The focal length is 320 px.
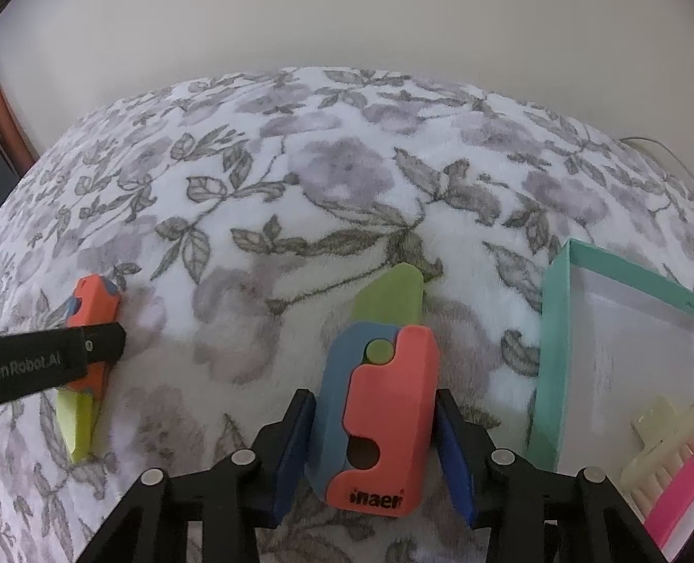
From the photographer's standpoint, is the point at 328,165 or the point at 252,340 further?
the point at 328,165

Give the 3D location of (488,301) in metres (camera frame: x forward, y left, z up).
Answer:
(0.138, -0.066, -0.009)

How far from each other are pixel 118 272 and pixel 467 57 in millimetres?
379

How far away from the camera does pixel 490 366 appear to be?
0.398 feet

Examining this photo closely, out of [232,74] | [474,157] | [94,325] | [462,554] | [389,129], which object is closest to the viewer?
[462,554]

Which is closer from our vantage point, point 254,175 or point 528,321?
point 528,321

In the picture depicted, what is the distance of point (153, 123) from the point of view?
0.963ft

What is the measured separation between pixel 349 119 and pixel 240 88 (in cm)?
17.2

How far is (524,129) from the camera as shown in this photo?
0.720 ft

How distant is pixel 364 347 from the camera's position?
0.113m

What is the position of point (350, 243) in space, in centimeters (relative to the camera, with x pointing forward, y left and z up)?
(16.1, -0.2, 1.9)

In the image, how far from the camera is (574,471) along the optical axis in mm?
89

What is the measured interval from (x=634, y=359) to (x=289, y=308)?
7.03 inches

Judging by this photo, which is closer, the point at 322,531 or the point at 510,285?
the point at 322,531

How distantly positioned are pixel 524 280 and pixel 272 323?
125 millimetres

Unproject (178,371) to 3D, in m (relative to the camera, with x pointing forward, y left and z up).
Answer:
(0.132, 0.081, -0.041)

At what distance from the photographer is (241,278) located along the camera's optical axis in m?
0.156

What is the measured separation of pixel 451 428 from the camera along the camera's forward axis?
8.7 centimetres

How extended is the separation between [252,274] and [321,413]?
0.269 ft

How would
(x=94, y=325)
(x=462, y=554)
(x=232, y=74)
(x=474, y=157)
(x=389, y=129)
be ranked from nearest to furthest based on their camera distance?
(x=462, y=554)
(x=94, y=325)
(x=474, y=157)
(x=389, y=129)
(x=232, y=74)

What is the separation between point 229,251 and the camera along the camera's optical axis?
0.167m

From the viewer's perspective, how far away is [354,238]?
0.163 metres

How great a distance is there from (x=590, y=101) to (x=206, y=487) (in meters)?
0.437
